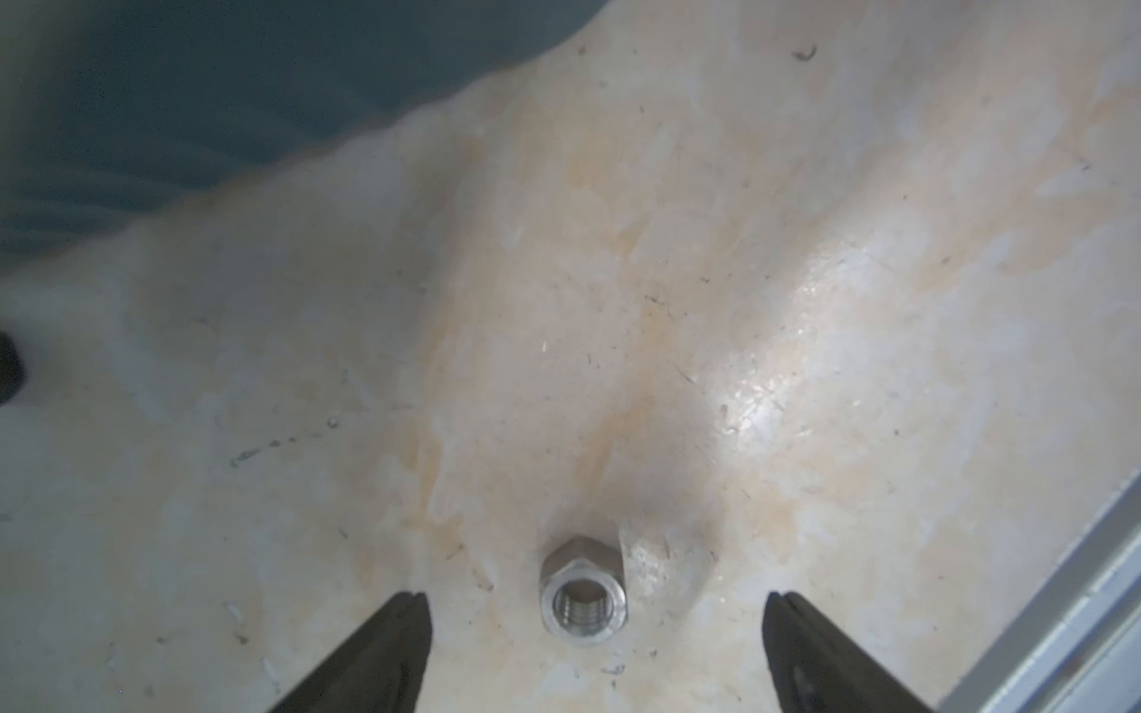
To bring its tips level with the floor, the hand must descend 2.1 cm.
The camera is 10.4 cm above the floor.
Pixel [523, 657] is 0.0 cm above the floor.
